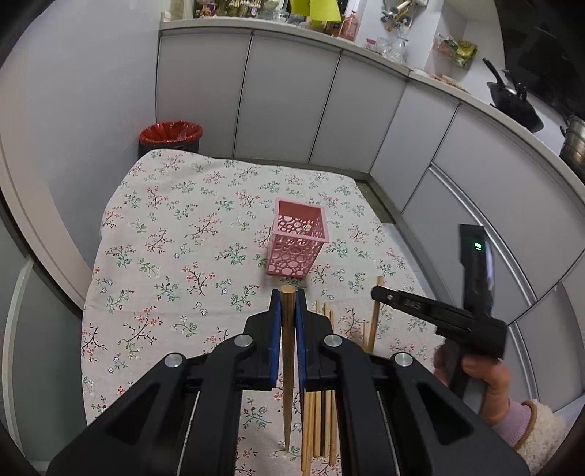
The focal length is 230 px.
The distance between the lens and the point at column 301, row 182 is 55.4 cm.
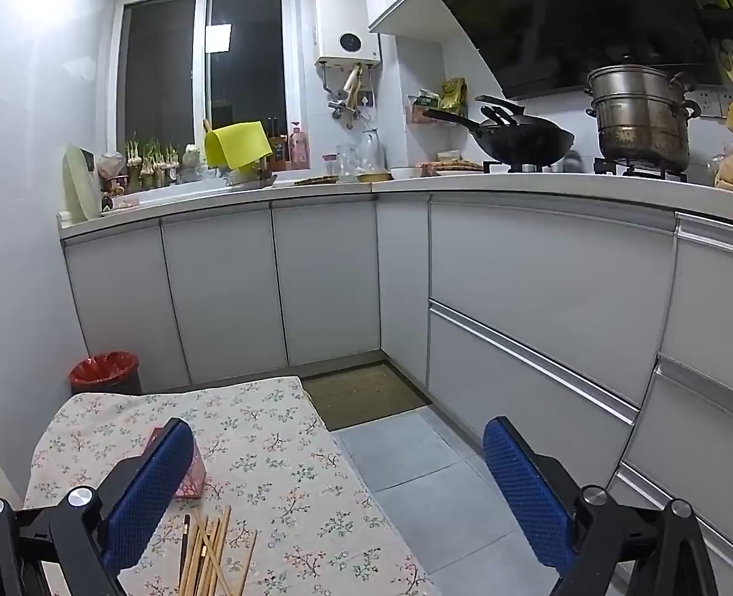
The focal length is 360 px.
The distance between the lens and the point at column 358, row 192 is 129.7 cm.
